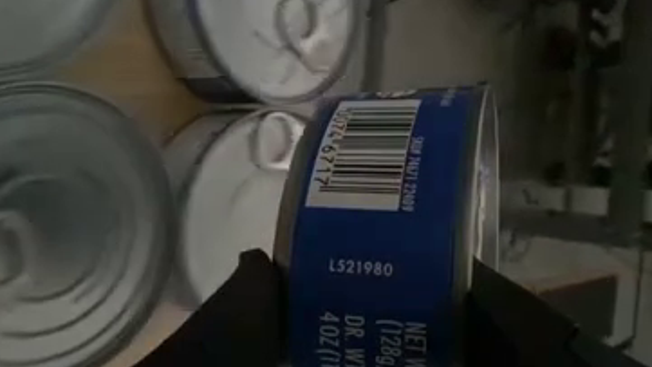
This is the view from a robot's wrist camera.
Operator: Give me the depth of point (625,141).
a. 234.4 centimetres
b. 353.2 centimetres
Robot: a
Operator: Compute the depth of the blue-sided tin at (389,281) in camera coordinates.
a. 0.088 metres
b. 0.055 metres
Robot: a
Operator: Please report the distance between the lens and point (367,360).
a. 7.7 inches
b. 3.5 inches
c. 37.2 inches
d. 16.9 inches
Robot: b
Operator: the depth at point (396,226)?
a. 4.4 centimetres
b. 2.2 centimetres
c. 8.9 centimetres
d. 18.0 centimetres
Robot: c
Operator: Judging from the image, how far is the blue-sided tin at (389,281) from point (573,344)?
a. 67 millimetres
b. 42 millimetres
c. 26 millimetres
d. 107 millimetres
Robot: c
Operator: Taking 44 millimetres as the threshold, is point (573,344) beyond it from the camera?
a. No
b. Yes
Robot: b
